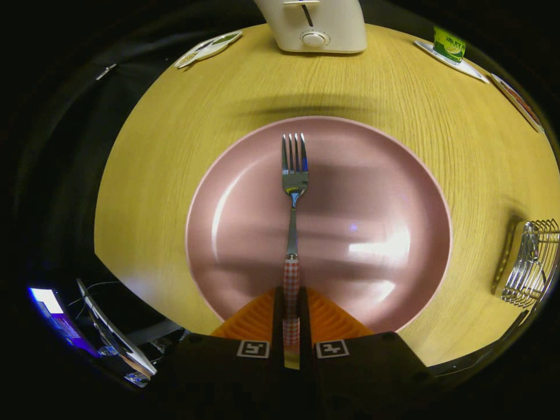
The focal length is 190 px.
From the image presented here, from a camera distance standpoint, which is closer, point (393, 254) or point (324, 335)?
point (324, 335)

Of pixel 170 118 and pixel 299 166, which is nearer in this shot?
pixel 299 166

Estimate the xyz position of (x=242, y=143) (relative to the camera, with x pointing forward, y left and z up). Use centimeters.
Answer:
(14.6, 3.1, 6.3)

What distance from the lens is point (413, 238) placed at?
4.73 inches

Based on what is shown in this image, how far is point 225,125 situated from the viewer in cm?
18.9

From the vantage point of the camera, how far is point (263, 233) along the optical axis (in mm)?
155

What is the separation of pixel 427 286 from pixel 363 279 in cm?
5.4

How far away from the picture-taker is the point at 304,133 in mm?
145

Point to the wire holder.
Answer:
(530,262)

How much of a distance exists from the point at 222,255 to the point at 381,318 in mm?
149

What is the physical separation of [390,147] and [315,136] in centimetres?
6.1

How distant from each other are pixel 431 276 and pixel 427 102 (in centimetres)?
20.4

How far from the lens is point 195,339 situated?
0.060m

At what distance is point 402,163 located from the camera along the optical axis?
0.119 metres

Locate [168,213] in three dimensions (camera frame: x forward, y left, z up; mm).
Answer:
(195, 129, -4)

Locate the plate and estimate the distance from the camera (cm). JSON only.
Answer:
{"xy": [242, 233], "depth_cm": 15.9}

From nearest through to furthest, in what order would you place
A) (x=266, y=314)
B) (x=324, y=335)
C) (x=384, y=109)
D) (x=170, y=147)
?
1. (x=324, y=335)
2. (x=266, y=314)
3. (x=384, y=109)
4. (x=170, y=147)

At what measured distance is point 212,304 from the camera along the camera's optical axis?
13.7 centimetres

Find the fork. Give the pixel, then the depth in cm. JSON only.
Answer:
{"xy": [293, 192], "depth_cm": 14.8}

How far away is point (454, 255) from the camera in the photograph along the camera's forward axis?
110 mm
